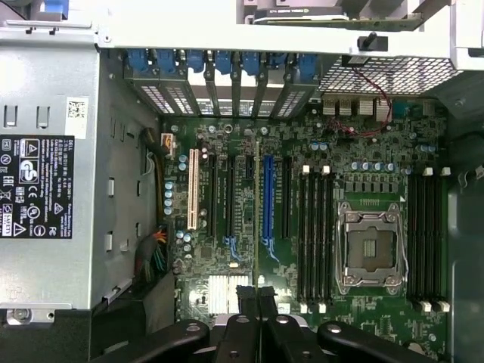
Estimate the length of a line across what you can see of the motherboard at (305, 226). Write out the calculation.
Physical size ≈ 31.3 cm
Opposite edges: (169, 226), (446, 228)
Size in the image = √((446 - 169)² + (228 - 226)²) = 277 px
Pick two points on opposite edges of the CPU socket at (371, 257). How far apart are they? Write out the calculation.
Physical size ≈ 8.4 cm
Opposite edges: (371, 211), (371, 286)
Size in the image = 286 - 211 = 75 px
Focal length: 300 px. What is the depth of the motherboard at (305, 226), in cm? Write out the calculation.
Depth = focal length × physical size / size in the image = 300 × 31.3 / 277 = 33.9 cm
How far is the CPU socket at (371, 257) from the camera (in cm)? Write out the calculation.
Depth = focal length × physical size / size in the image = 300 × 8.4 / 75 = 33.6 cm
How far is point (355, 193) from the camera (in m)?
0.335
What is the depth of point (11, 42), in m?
0.183
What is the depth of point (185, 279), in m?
0.328
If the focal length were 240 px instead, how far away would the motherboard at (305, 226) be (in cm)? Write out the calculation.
Depth = focal length × physical size / size in the image = 240 × 31.3 / 277 = 27.1 cm
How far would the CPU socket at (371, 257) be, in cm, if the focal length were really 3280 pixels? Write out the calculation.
Depth = focal length × physical size / size in the image = 3280 × 8.4 / 75 = 367.4 cm
